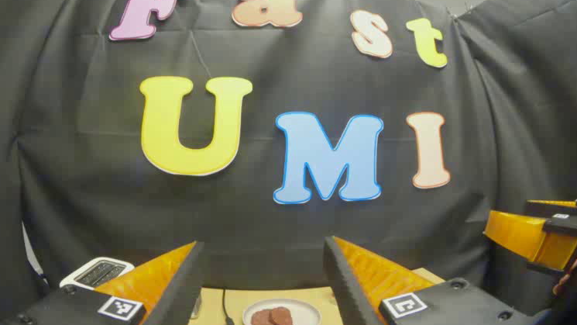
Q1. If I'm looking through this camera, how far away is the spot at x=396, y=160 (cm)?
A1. About 81.4 cm.

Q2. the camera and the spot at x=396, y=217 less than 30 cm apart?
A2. No.

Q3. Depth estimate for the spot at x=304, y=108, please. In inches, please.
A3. About 30.3 in.

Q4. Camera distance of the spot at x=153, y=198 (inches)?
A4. About 26.8 in.

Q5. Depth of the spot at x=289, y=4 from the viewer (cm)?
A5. About 79.8 cm.

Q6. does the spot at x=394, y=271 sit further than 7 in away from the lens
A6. No.

